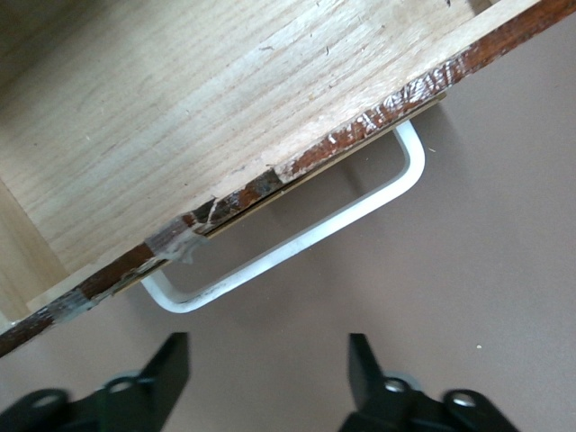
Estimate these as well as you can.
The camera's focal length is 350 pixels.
> How much higher or lower than the tool line is the white handle, as seen by the wrist camera?
Up 0.5 inches
> How far ahead along the tool axis is the white handle from the TCP?
1.9 inches
> How big is the sideways gap from the hand to the white handle, and which way?
Left 2.6 inches
